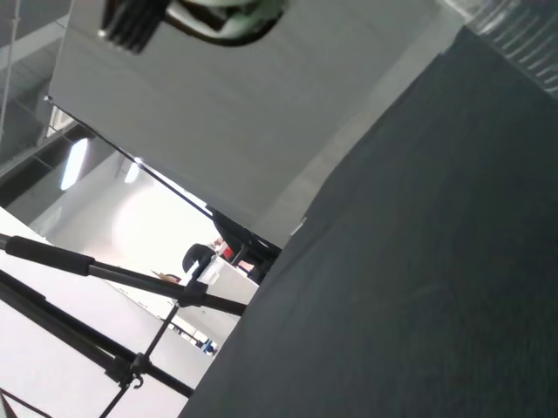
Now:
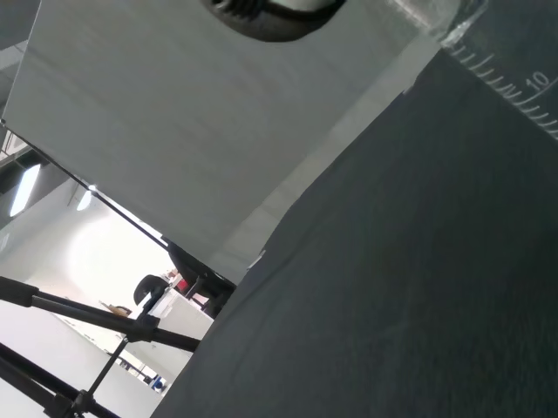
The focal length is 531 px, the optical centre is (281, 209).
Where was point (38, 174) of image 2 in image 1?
[87, 148]
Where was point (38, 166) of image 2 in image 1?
[85, 140]
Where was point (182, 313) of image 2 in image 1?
[229, 280]
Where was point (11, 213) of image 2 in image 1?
[63, 187]
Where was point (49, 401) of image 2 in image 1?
[109, 363]
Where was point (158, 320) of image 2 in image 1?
[206, 286]
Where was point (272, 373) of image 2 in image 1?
[314, 333]
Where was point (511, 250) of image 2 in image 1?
[535, 215]
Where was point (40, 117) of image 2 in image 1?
[85, 93]
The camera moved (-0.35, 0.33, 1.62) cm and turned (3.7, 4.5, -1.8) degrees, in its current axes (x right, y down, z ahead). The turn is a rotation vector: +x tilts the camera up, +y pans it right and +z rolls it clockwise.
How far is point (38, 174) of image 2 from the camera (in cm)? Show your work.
In image 1: (87, 148)
Lens distortion: small
Corrected for the turn = (87, 148) rotated by (-3.7, -4.5, 1.8) degrees = (41, 174)
Parallax in x = 41 - 38 = 3 px, too small to triangulate
Depth ~ 750.7 cm
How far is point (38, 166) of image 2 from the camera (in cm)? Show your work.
In image 1: (85, 140)
Lens distortion: small
Corrected for the turn = (85, 140) rotated by (-3.7, -4.5, 1.8) degrees = (39, 166)
Parallax in x = 39 - 38 = 1 px, too small to triangulate
Depth ~ 724.8 cm
